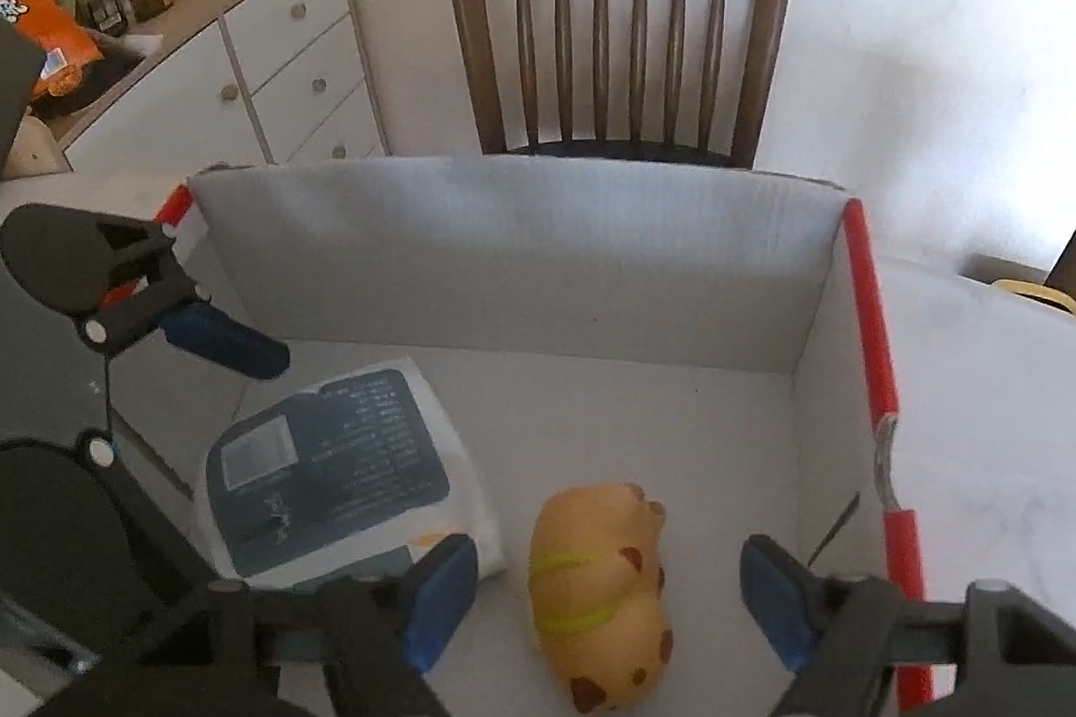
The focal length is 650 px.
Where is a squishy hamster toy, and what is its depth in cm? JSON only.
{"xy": [605, 636], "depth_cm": 19.4}
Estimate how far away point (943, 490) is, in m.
0.267
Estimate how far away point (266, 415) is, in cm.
22.2
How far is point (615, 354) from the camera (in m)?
0.300
